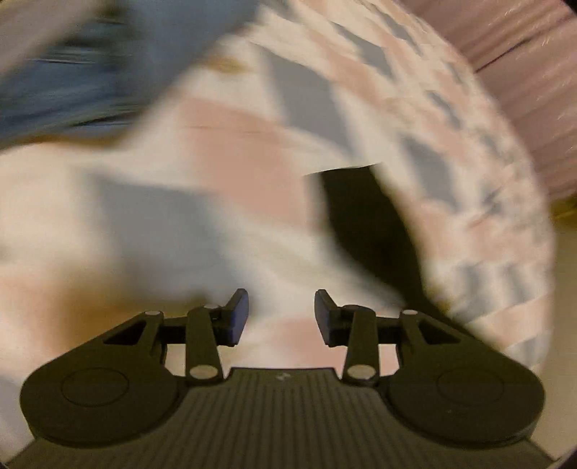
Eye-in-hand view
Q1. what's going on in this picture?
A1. a black gripper is pointed at patterned fabric in pale and grey-blue tones, with a small dark piece of something lying on it and darker bluish fabric in the top left.

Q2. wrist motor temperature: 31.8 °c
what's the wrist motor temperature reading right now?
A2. it's 31.8 °c

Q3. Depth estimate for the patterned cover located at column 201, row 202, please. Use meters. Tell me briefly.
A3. 0.260 meters.

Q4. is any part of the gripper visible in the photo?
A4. yes, its black fingers show along the bottom edge.

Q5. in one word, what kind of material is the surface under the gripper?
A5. fabric

